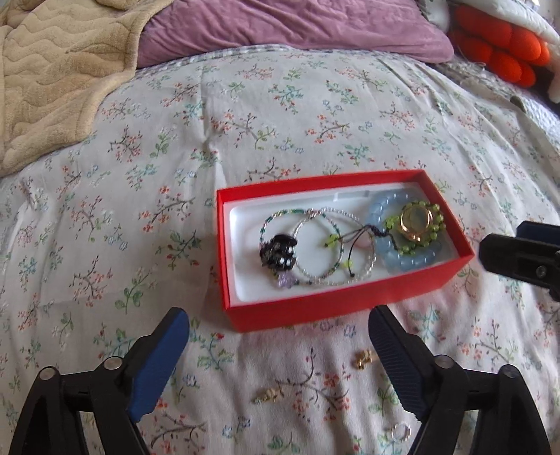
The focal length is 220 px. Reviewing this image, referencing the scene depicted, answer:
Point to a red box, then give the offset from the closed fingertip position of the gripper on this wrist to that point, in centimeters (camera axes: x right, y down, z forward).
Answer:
(329, 308), offset (3.2, 1.3, 3.1)

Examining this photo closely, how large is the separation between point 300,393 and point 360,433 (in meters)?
0.055

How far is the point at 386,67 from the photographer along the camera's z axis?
0.367m

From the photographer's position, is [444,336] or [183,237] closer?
[444,336]

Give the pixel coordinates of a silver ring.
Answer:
[401, 431]

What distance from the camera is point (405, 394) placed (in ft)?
0.227

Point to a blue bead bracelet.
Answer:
[410, 261]

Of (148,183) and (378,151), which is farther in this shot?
(378,151)

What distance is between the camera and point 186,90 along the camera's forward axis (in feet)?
1.023

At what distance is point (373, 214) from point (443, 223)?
0.060 m

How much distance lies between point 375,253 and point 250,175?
15.0 centimetres

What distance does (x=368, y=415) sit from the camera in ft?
0.461

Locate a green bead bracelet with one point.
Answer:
(425, 240)

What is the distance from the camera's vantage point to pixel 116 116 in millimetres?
306

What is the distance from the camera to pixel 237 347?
0.570ft

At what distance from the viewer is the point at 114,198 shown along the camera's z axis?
0.247 m

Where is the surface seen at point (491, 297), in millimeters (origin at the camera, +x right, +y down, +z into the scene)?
(198, 58, 176)

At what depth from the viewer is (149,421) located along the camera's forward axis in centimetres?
13.3

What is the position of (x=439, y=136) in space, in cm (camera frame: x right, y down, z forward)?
(22.9, -14.2, 29.8)

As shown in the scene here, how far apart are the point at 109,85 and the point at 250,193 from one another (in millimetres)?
399

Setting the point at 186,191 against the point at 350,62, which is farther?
the point at 350,62
